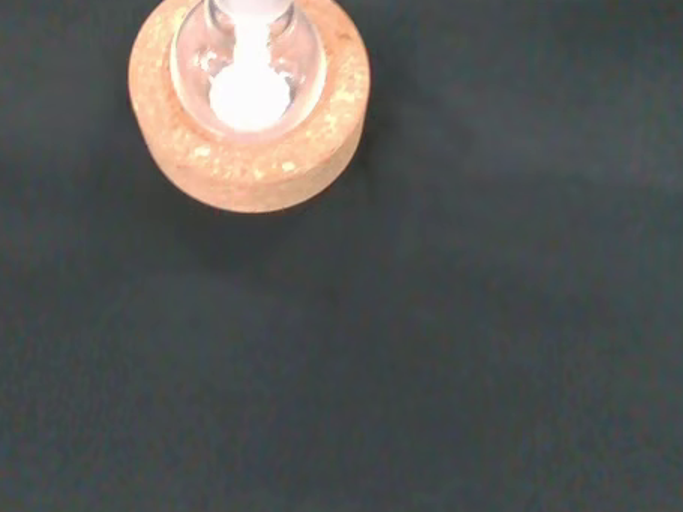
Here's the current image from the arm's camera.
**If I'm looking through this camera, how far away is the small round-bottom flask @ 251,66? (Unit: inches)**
11in or so.

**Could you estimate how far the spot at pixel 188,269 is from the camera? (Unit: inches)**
Around 12in.

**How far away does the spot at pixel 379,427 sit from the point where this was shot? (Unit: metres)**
It's about 0.29m away.

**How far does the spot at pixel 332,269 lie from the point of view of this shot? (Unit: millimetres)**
That's 309mm.

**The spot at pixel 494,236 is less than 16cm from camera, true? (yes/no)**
No.

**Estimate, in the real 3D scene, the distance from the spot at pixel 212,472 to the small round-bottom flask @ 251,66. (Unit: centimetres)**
Roughly 13cm in a straight line.

